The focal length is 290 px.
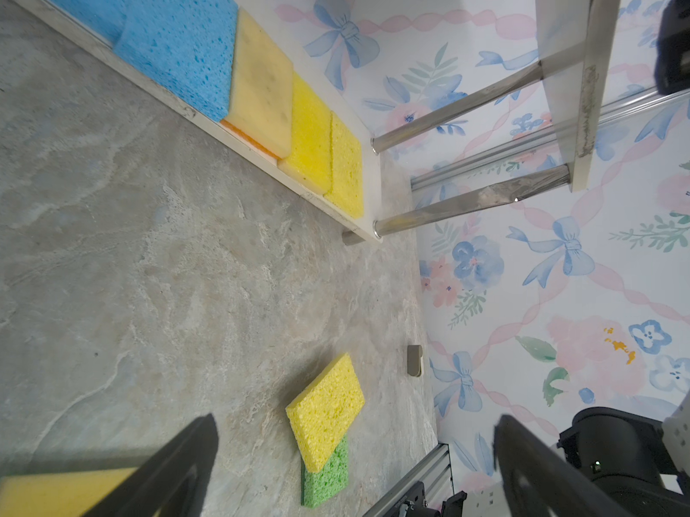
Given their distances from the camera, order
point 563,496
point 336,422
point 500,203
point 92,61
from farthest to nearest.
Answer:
point 500,203, point 336,422, point 92,61, point 563,496

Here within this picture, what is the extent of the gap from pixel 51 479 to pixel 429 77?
2.435ft

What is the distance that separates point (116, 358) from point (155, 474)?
0.204 metres

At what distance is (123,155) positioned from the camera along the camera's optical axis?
257 mm

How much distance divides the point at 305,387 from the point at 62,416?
237 millimetres

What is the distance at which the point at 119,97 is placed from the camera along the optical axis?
10.41 inches

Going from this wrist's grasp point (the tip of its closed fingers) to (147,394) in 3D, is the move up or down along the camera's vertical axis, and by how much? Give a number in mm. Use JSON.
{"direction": "down", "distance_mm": 49}

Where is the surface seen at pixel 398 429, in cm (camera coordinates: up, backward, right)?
(-31.5, -55.7, 10.6)

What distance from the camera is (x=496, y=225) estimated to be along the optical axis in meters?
0.809

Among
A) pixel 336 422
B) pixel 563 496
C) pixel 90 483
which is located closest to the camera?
pixel 563 496

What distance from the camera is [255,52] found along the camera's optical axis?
0.291 meters

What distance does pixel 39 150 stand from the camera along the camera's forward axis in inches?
8.44

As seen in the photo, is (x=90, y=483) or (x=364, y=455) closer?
(x=90, y=483)

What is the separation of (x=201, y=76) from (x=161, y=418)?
26.2cm

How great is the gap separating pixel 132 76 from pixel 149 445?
26.3 cm

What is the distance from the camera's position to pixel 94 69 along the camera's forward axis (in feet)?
0.830

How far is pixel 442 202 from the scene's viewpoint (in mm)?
433

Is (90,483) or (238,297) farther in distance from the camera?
(238,297)

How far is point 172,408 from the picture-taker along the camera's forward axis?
0.816 feet

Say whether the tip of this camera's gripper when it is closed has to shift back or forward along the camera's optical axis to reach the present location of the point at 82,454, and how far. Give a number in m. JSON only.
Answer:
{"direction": "forward", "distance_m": 0.107}

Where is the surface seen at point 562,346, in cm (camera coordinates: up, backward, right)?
(-19.5, -65.7, 51.2)

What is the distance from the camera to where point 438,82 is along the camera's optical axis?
0.629 metres

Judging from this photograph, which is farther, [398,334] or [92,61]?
[398,334]

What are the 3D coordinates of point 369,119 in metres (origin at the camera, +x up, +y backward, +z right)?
(0.318, -0.721, 0.062)

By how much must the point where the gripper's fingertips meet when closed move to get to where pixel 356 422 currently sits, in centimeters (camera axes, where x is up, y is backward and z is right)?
(-19.1, -36.1, 1.6)

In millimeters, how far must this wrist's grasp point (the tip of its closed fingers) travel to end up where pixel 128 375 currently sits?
221

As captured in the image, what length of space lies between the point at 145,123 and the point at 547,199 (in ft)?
2.819
